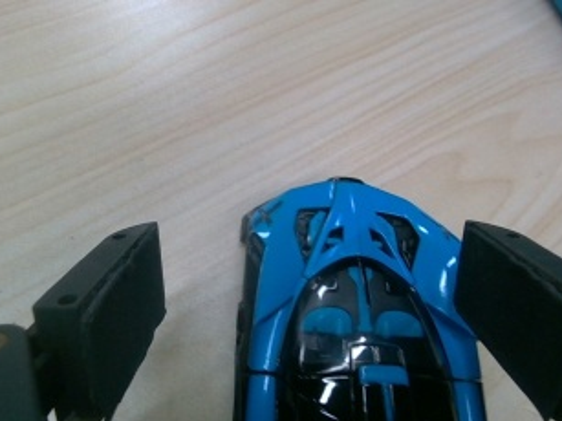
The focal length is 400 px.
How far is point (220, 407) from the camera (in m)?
0.12
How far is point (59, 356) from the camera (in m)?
0.06
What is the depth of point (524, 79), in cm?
18.5
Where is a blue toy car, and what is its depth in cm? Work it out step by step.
Position in the image: (357, 356)
Edge pixels: (238, 308), (453, 308)
Span in the image = 453 - 238 = 215 px
True span: about 5.0 cm
Depth = focal length * true span / span in the image = 400 * 5.0 / 215 = 9.3 cm
